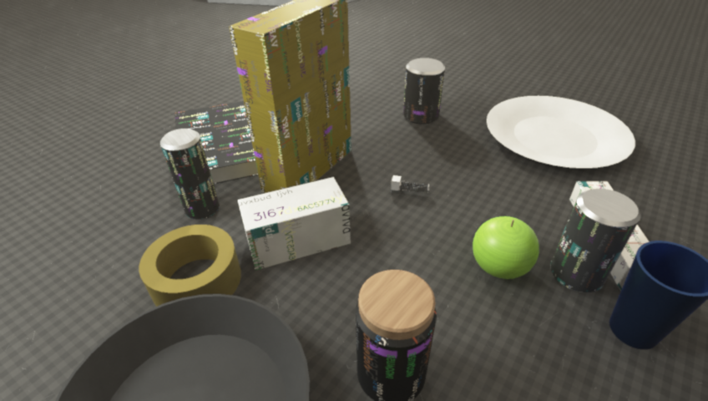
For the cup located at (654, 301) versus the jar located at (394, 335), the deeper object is the cup.
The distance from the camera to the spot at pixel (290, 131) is 62.5 cm.
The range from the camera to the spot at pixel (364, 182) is 72.9 cm.
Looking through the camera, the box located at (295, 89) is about 60.3 cm away.
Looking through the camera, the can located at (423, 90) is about 82.2 cm away.
